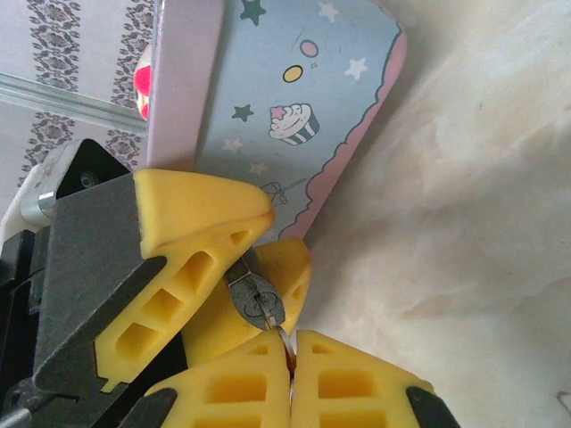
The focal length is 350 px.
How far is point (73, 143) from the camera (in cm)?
16.1
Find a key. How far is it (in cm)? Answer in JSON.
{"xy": [258, 302], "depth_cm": 10.7}
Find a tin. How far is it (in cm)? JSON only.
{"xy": [294, 98], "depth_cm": 11.5}
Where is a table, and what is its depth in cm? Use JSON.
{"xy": [482, 223], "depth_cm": 10.6}
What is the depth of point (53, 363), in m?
0.08
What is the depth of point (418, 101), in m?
0.14
